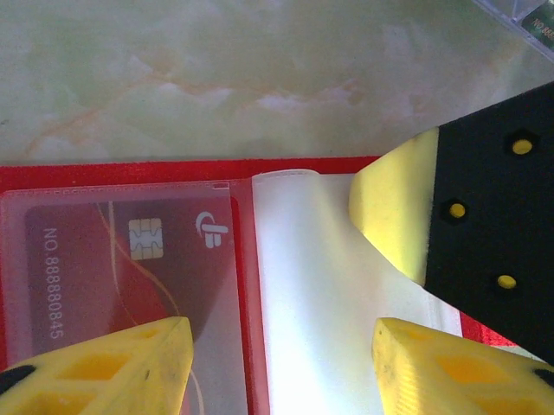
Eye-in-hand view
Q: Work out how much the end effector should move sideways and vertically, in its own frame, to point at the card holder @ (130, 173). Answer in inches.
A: You'd move 1.7 inches to the left and 1.4 inches up.
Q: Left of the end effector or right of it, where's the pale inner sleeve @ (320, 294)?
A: For the pale inner sleeve @ (320, 294), it's right.
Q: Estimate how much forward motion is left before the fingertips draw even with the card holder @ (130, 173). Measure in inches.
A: 0.7 inches forward.
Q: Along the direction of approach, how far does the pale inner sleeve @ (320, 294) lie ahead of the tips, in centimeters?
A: Looks like 1.0 centimeters.
